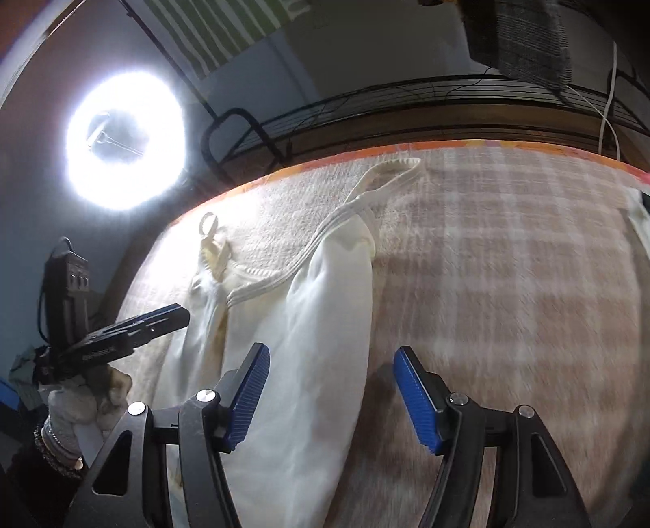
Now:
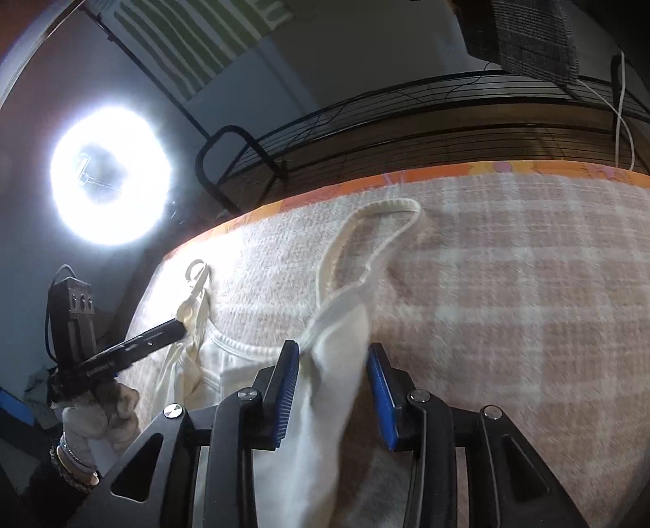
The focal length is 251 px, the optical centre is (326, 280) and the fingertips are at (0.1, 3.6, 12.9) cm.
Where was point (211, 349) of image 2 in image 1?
[235, 282]
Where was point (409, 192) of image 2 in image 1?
[418, 155]
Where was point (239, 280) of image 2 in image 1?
[262, 225]
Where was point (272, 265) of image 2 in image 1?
[296, 210]
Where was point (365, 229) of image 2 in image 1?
[381, 180]
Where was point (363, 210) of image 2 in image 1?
[380, 166]
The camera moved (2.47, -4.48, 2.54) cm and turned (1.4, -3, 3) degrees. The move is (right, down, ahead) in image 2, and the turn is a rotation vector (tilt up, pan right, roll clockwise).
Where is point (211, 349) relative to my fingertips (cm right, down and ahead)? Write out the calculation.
Match in image 1: (235, 282)
Lens distortion: too large to triangulate
Depth by eye ~ 18.8 cm
Right of the camera ~ -9.6 cm
Down from the camera ~ 5.8 cm
From the fingertips = (right, down, depth) - fingertips = (-9.6, 5.8, 18.8) - (0.1, 3.6, 12.9) = (-9.7, 2.2, 5.9) cm
Is that point where the fingertips would close? no
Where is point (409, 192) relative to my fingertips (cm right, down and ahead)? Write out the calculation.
Match in image 1: (418, 155)
Lens distortion: too large to triangulate
Depth by eye ~ 15.6 cm
Right of the camera ~ 5.6 cm
Down from the camera ~ -6.0 cm
From the fingertips = (right, down, depth) - fingertips = (5.6, -6.0, 15.6) - (0.1, 3.6, 12.9) = (5.5, -9.6, 2.7) cm
Is that point where the fingertips would close? no
